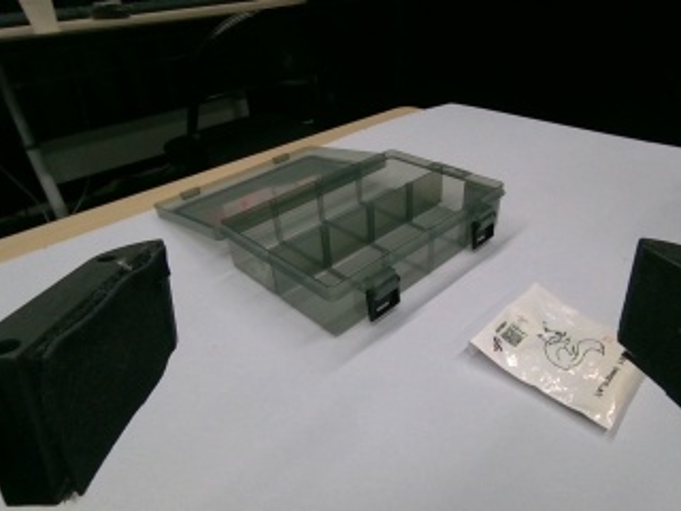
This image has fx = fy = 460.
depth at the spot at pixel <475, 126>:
24.8 in
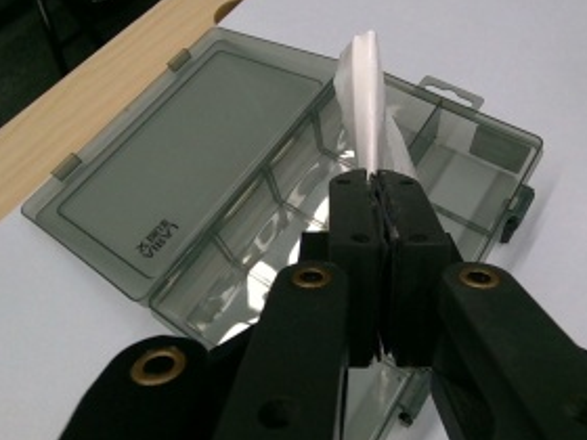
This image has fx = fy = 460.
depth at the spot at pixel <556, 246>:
10.0 in
